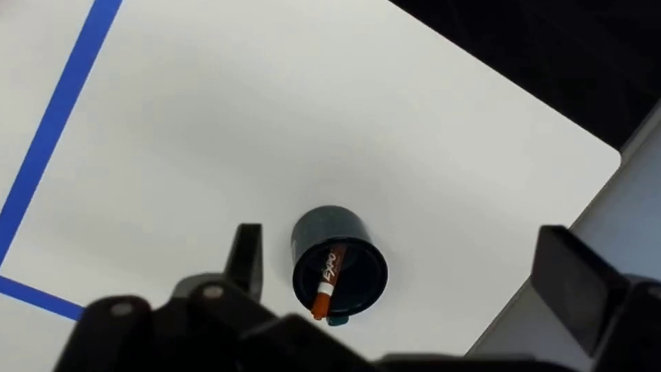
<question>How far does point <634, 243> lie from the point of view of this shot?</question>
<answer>1369 millimetres</answer>
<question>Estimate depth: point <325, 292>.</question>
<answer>555 millimetres</answer>
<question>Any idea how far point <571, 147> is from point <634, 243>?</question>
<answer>907 millimetres</answer>
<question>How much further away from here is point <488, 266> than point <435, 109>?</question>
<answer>95 millimetres</answer>
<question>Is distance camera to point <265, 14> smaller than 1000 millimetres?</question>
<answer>yes</answer>
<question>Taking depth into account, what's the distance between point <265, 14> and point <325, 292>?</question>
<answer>301 millimetres</answer>
